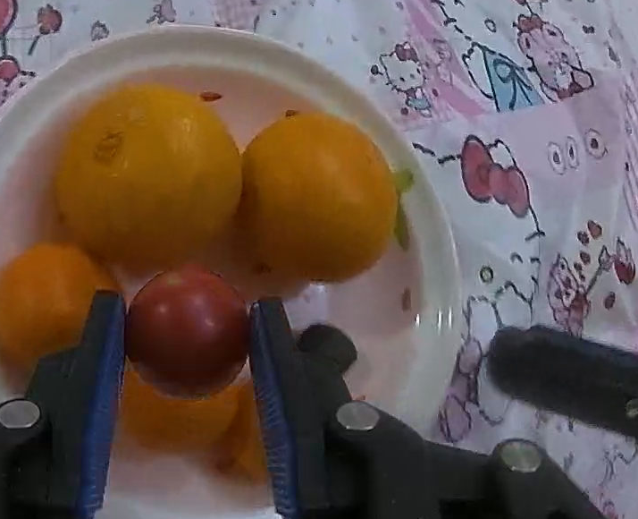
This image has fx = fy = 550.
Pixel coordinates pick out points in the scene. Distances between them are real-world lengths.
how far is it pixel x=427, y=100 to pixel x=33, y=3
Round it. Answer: 19 centimetres
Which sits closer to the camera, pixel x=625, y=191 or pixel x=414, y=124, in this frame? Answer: pixel x=414, y=124
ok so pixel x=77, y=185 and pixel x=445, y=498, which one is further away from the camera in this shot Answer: pixel x=77, y=185
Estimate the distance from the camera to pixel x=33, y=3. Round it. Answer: 18 centimetres
